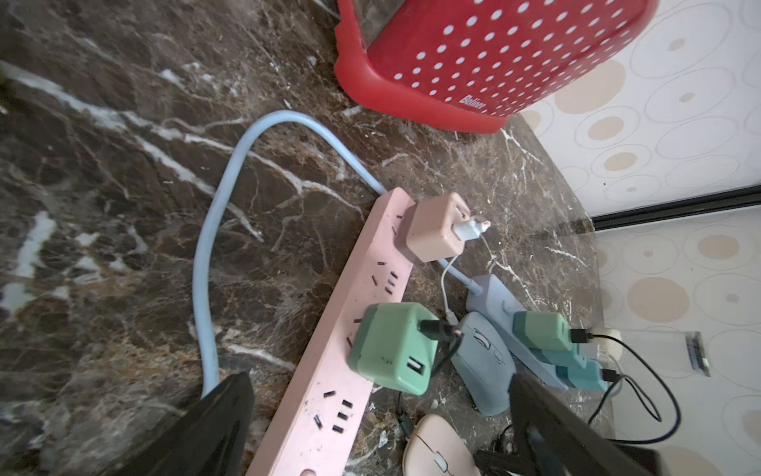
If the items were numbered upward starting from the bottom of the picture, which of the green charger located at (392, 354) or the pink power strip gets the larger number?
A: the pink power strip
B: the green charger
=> B
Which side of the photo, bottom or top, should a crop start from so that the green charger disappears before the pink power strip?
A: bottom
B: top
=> B
